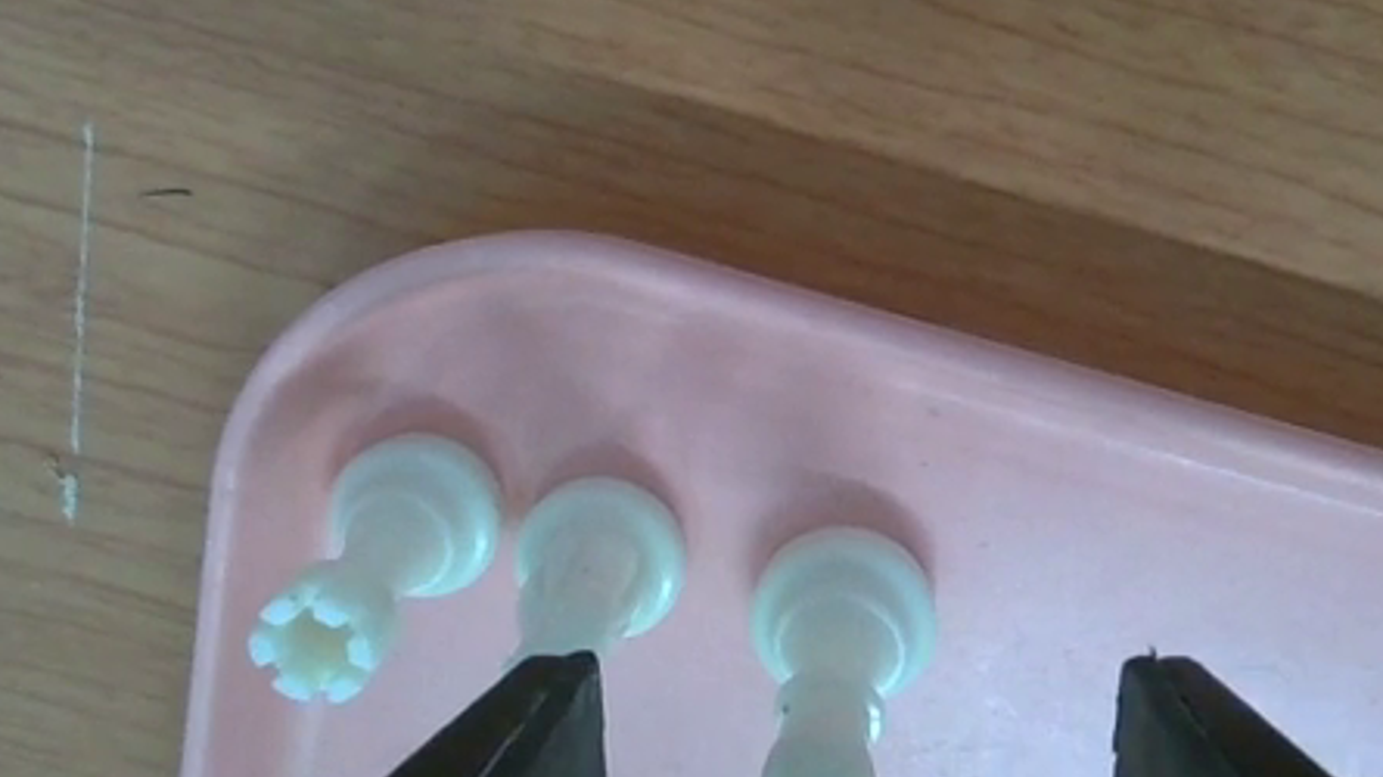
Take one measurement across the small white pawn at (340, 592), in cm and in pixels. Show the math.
Physical span ≈ 2.8 cm
Edge pixels: (266, 667), (475, 458)
Apparent span = √((475 - 266)² + (667 - 458)²) = 296 px
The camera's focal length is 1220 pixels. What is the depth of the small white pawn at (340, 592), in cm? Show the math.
Distance from the camera = focal length · physical span / apparent span = 1220 · 2.8 / 296 = 11.5 cm
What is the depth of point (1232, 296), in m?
0.122
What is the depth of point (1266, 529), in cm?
12.7
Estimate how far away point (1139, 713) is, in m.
0.089
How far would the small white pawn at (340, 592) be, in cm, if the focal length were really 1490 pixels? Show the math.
Distance from the camera = focal length · physical span / apparent span = 1490 · 2.8 / 296 = 14.1 cm
